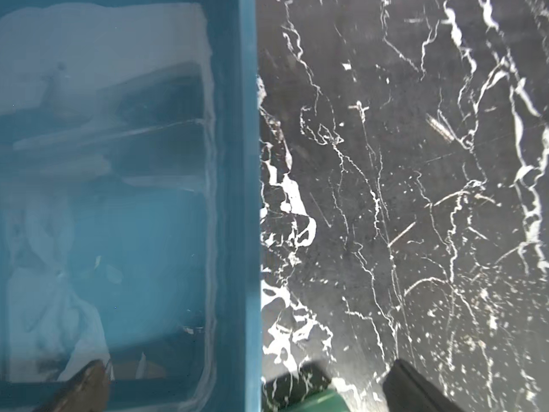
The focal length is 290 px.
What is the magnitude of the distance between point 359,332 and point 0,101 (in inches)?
11.51

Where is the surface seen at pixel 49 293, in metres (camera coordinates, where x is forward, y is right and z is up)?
(0.178, -0.150, -0.055)

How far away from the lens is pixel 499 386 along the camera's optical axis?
0.23 metres

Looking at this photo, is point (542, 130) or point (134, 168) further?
point (542, 130)

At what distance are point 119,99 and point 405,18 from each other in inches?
8.90

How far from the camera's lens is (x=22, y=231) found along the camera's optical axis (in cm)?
17.7

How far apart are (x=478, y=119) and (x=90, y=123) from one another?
29.3 centimetres

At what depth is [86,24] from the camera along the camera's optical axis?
19.4 cm

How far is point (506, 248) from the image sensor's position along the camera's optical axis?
240 mm

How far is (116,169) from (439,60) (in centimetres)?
25.8

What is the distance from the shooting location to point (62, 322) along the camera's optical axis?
0.583 ft

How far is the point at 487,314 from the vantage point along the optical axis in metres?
0.23

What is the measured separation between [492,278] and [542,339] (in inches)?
2.35

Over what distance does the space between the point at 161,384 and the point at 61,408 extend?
13.9 cm

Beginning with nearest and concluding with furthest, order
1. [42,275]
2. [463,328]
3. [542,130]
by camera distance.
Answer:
[42,275] → [463,328] → [542,130]

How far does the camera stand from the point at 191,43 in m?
0.21

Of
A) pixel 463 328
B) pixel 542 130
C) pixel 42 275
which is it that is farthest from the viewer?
pixel 542 130

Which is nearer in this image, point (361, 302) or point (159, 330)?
point (159, 330)

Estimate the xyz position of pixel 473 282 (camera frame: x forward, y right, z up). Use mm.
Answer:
(233, 150, -55)

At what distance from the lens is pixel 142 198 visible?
193mm

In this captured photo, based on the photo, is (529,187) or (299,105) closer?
(299,105)

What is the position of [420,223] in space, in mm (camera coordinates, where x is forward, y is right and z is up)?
(229, 109, -13)

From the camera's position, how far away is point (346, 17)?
23.0 cm
